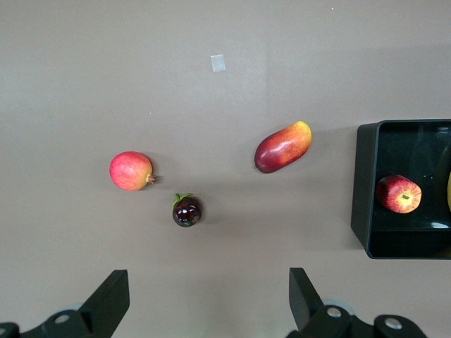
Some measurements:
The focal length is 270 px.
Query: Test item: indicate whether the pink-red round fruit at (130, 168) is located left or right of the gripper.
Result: left
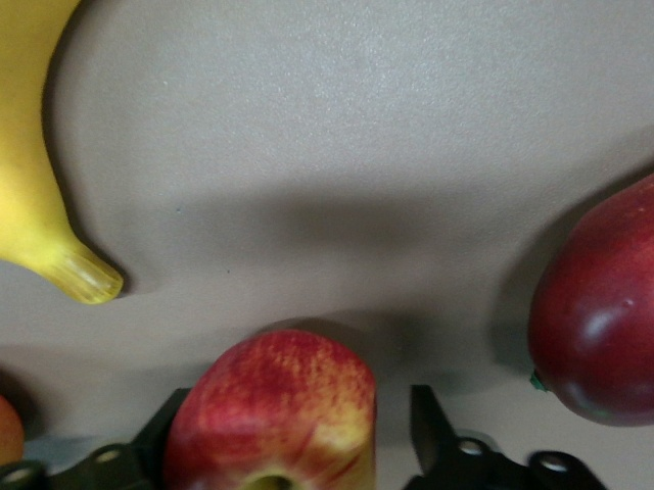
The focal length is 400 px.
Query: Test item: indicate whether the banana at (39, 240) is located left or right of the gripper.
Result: left
